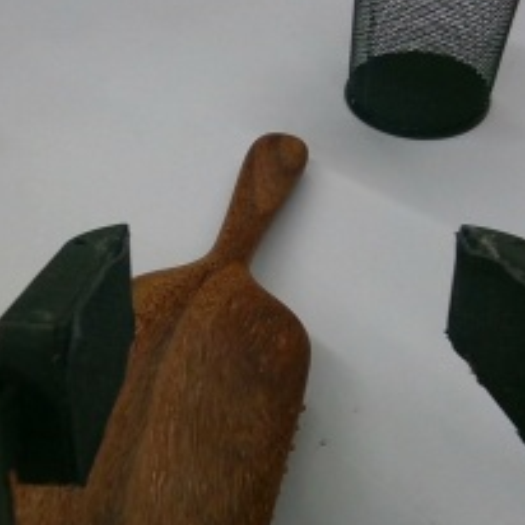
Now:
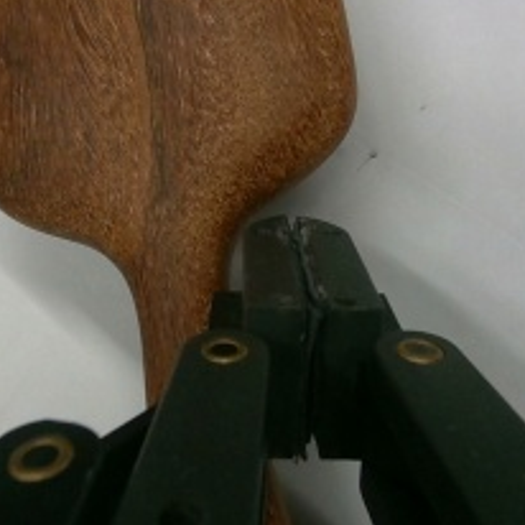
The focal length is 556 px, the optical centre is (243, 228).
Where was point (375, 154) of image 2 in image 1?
[324, 443]
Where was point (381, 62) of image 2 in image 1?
[326, 370]
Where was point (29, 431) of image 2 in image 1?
on the gripper
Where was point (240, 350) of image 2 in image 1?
on the gripper
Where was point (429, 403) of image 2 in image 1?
on the gripper
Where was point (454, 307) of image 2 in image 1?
out of view
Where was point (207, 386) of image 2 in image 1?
on the gripper
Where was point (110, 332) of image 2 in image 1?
out of view
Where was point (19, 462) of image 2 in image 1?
on the gripper
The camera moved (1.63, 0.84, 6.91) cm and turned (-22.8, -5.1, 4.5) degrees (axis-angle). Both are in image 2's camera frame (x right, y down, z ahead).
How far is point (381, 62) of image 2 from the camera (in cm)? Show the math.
In image 1: (326, 370)
Lens distortion: small
With the camera's turn undone = (326, 370) rotated by (22.8, 5.1, -4.5) degrees = (378, 137)
Disparity in y = 137 - 62 = 75 px
Pixels from centre = 137 - 228 = -91 px
Depth = (focal length · move down - pixels from centre · move ahead) / disparity = (556 · 0.84 - (-91) · 6.91) / 75 = (467.04 - (-628.81)) / 75 = 1095.85 / 75 = 14.6 cm
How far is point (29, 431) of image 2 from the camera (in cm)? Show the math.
In image 1: it moves with the camera, so can't triangulate
Depth ≈ 5.8 cm
